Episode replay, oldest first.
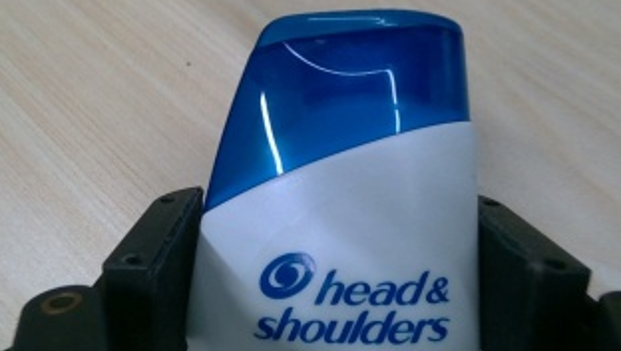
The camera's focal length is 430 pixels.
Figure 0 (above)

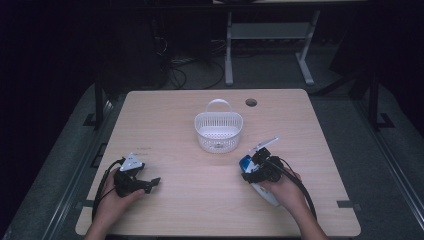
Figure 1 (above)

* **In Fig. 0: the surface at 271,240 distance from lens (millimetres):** 76
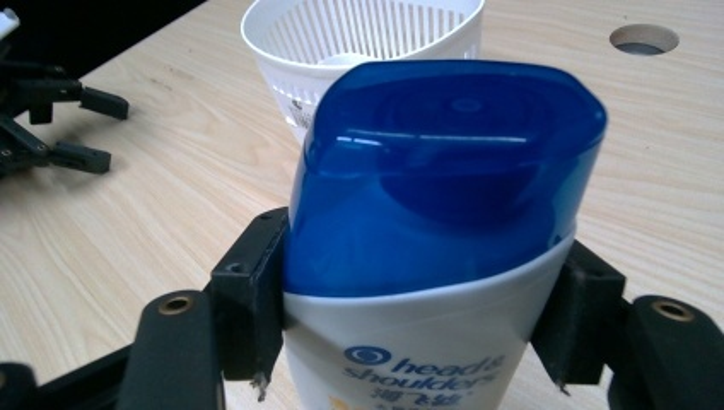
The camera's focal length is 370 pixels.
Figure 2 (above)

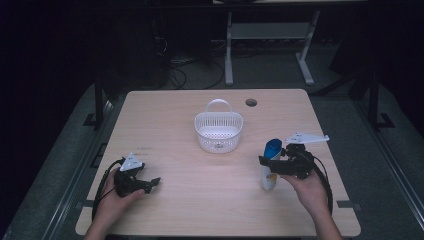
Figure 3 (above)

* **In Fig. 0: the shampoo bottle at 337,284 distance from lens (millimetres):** 74
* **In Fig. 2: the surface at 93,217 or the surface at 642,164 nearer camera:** surface at 642,164
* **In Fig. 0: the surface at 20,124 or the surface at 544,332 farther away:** surface at 20,124
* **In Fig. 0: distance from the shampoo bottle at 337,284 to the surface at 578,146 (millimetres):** 105
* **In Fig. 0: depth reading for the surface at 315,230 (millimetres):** 76
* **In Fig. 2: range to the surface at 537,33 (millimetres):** 343
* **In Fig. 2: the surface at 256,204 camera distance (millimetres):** 284
